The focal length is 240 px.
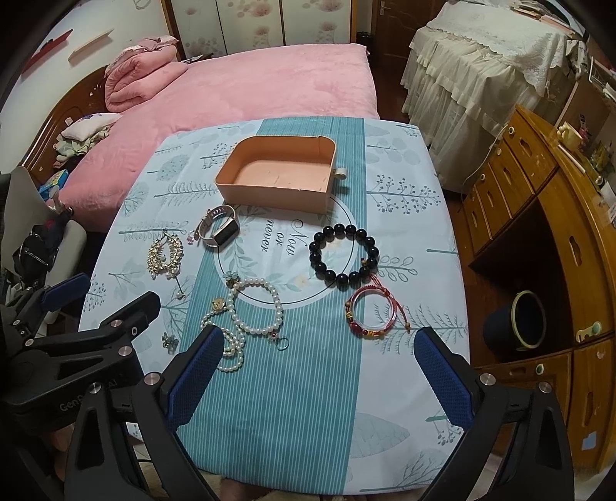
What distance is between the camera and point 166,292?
297 millimetres

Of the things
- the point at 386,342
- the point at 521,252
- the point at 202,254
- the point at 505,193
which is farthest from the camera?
the point at 521,252

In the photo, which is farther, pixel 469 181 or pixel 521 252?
pixel 469 181

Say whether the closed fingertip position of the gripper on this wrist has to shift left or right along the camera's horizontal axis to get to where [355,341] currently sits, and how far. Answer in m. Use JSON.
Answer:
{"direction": "right", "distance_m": 0.042}

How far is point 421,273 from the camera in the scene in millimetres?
300

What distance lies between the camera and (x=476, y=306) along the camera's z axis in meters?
0.935

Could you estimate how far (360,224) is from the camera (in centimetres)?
33.4

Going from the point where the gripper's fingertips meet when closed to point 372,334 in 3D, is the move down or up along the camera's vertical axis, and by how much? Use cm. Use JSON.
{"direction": "down", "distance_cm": 4.6}

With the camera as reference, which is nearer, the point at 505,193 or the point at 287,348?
the point at 287,348

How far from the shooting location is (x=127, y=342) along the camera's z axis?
0.080m

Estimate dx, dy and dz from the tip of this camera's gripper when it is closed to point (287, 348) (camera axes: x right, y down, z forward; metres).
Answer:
(-0.038, 0.061, 0.135)

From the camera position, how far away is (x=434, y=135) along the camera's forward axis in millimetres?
1173

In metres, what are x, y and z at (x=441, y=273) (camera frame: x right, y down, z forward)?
(0.170, 0.012, 0.298)

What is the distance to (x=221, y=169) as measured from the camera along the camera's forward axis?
33.6 centimetres

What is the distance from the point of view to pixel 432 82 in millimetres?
1019

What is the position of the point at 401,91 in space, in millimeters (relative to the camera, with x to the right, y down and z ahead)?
(846, -1771, 1823)

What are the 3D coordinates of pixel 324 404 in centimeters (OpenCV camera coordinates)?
(0.7, 15.7, 23.4)

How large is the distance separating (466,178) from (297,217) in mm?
1121

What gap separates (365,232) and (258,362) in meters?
0.215

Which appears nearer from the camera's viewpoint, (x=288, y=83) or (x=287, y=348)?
(x=287, y=348)

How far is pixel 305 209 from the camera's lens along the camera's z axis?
0.340 metres

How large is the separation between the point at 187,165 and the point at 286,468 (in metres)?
0.555

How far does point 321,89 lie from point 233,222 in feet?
2.685

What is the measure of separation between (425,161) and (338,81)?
75.6cm

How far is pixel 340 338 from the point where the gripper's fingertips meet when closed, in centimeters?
14.9

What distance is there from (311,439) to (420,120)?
5.528ft

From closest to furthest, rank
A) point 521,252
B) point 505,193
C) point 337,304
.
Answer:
point 337,304, point 505,193, point 521,252
